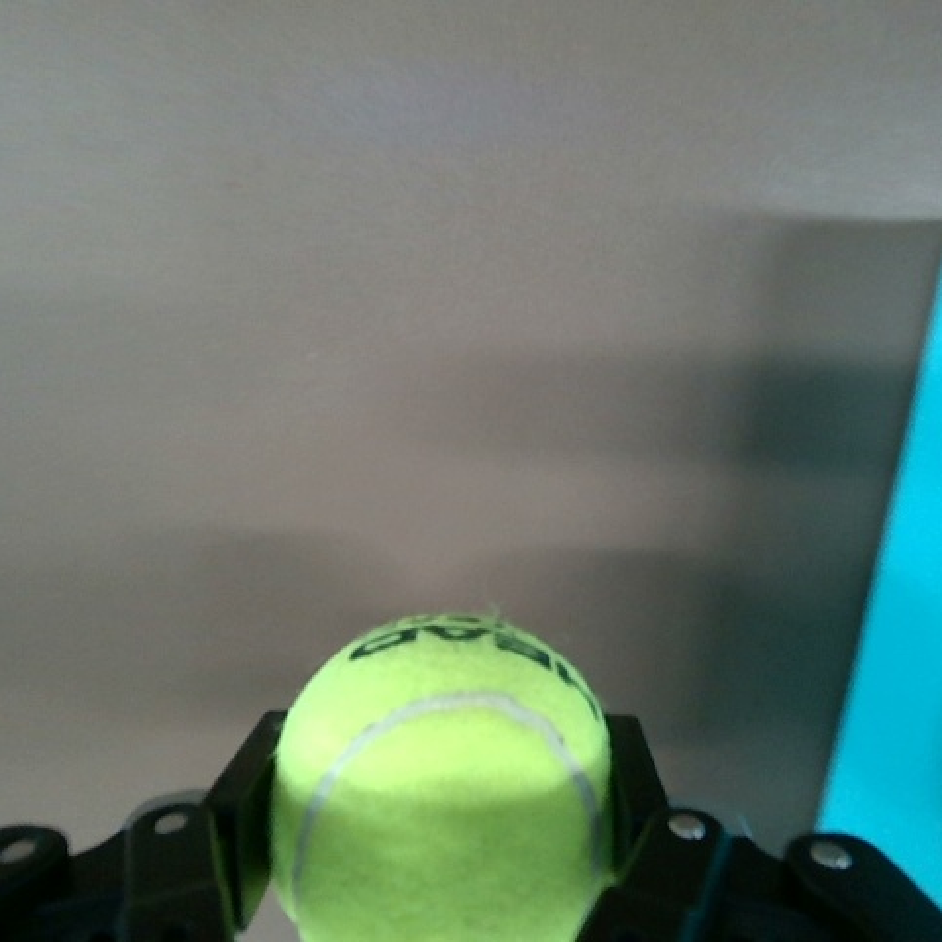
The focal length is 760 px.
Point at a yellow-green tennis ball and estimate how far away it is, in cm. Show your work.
Position in the image: (442, 795)
Edges: (275, 778), (609, 778)
Size in pixels = 609 - 275 = 334 px
True size ≈ 5.7 cm
Distance = focal length * true size / size in pixels = 760 * 5.7 / 334 = 13.0 cm
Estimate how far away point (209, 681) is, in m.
0.211
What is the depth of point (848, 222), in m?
0.192
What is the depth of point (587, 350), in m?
0.196
